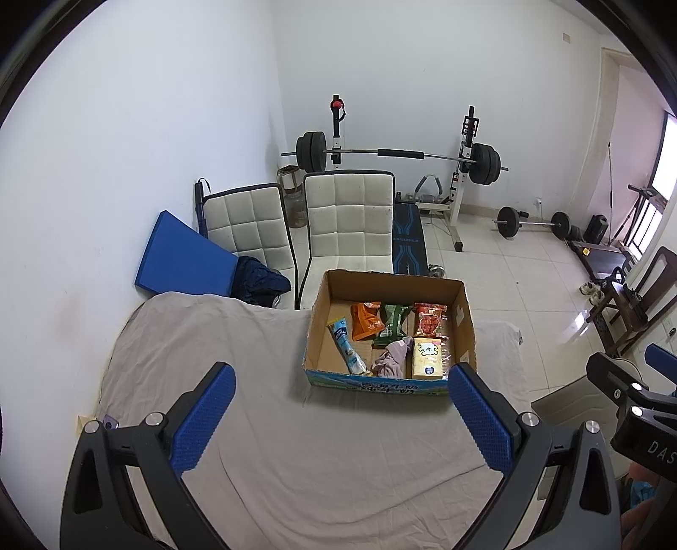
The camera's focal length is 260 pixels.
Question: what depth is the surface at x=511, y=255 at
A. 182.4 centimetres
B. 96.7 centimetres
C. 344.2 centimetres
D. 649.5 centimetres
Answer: A

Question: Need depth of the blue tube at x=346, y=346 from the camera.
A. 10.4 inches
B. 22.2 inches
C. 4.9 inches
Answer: B

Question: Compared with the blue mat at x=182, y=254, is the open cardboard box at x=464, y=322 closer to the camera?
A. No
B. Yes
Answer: B

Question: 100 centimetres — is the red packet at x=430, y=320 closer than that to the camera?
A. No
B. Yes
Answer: B

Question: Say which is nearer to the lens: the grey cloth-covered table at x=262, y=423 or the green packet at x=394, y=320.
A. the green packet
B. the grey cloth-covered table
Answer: B

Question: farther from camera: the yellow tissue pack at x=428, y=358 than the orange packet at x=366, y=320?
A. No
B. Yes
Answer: A

